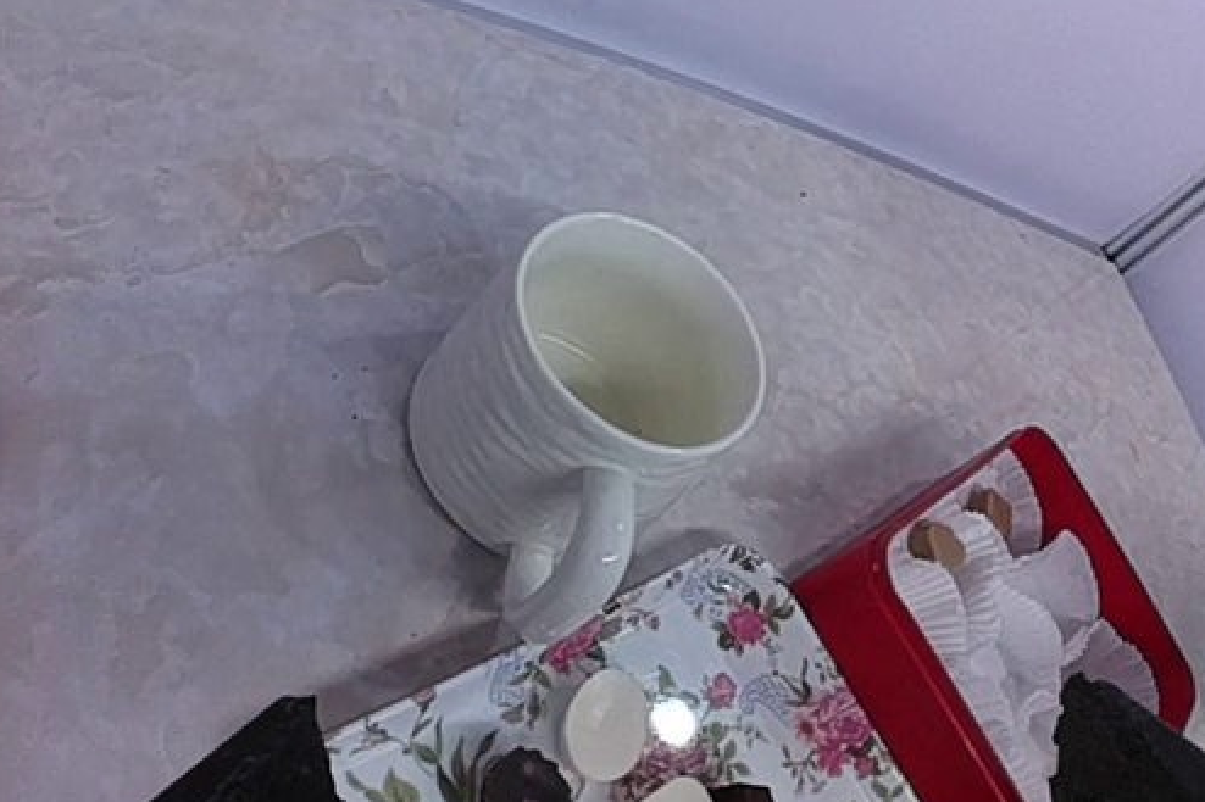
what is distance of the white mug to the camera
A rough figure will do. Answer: I'd estimate 319 millimetres.
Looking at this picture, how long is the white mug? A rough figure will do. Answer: Estimated 121 millimetres.
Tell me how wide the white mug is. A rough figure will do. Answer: Just about 85 millimetres.
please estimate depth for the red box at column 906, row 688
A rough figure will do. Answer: Maybe 294 millimetres.
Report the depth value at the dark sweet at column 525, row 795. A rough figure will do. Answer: 218 millimetres from the camera.
